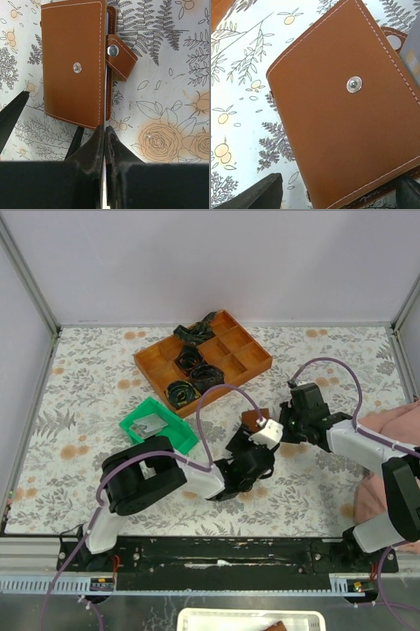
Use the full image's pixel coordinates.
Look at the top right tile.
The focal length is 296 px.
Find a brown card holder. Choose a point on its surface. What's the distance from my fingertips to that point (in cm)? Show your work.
Where the fingertips would meet: pixel (339, 180), depth: about 14.9 cm
Brown card holder: pixel (357, 106), depth: about 14.9 cm
Forward = object depth - fingertip depth = 14.9 - 14.9 = 0.0 cm
Right of the fingertips: about 0.9 cm
Down from the fingertips: about -3.7 cm
Straight-line distance = sqrt(forward^2 + right^2 + down^2) = sqrt(0.0^2 + 0.9^2 + (-3.7)^2) = 3.8 cm
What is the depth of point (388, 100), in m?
0.141
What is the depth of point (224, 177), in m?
0.194
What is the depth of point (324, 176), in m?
0.151
